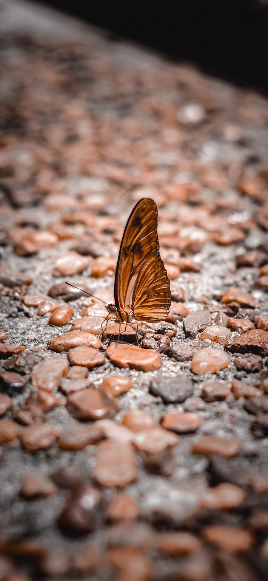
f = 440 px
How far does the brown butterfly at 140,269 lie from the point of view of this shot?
approx. 15 cm

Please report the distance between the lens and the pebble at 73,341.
approx. 15 cm

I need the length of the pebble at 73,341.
approx. 2 cm

